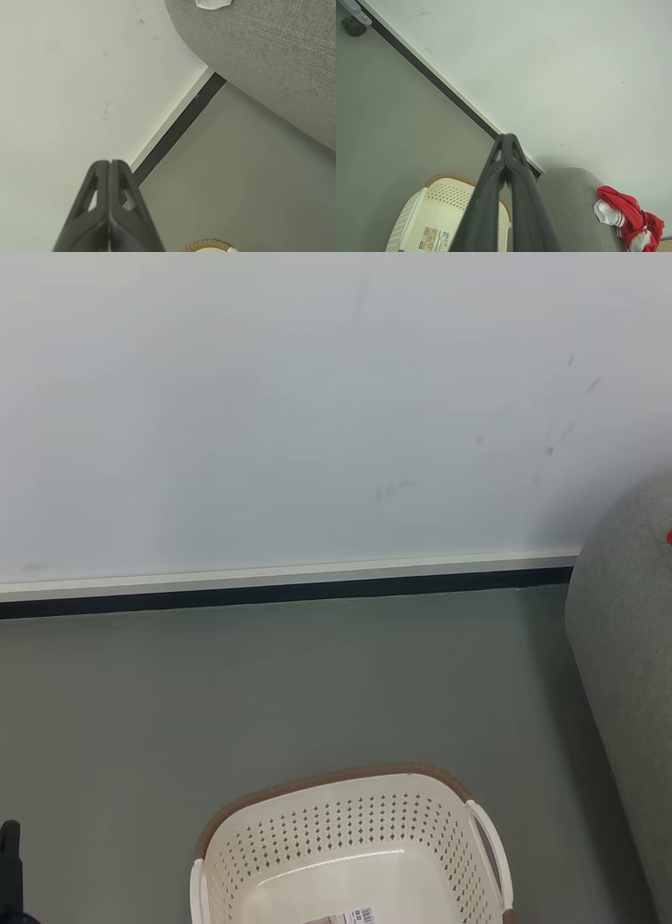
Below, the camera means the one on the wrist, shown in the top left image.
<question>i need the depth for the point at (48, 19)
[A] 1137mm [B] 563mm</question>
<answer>[B]</answer>
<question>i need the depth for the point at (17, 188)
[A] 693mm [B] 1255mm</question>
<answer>[A]</answer>
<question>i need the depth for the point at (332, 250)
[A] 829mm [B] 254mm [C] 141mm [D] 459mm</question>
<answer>[D]</answer>
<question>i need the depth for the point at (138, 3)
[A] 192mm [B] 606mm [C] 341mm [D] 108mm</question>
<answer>[B]</answer>
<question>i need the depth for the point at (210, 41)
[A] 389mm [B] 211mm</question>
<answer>[A]</answer>
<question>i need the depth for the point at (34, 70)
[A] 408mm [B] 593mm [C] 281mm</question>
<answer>[B]</answer>
